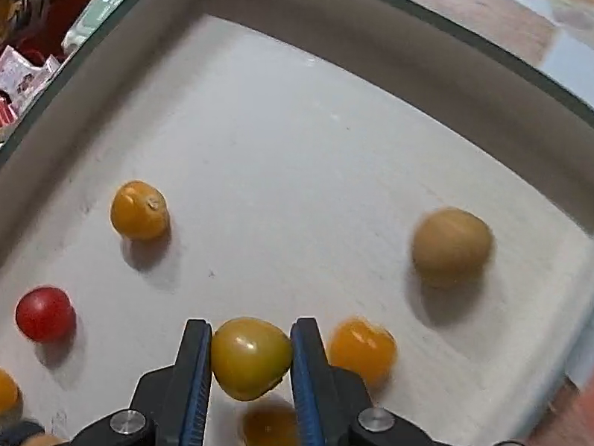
Question: Imagine someone sliding the brown round fruit at pixel (452, 239) over to the orange at pixel (137, 209). Right or left, in the image?
Answer: Left.

Question: In this image, would the brown round fruit at pixel (452, 239) be right or left of the shallow white tray at pixel (298, 112)?
Answer: Right.

Question: With respect to the camera, is the shallow white tray at pixel (298, 112) moved farther or closer when it's brought to the yellow tomato at pixel (249, 350)?
Answer: Closer.

Question: Taking the yellow tomato at pixel (249, 350) as reference, does the orange at pixel (137, 209) lie to the right or left of it in the picture?
Answer: Left.

Question: Is a finger opening of 0.04 m wide enough for the yellow tomato at pixel (249, 350)? (yes/no)
Answer: Yes.

Question: Considering the gripper fingers open to 0.01 m, is the orange at pixel (137, 209) too wide to fit between them? (yes/no)
Answer: Yes.

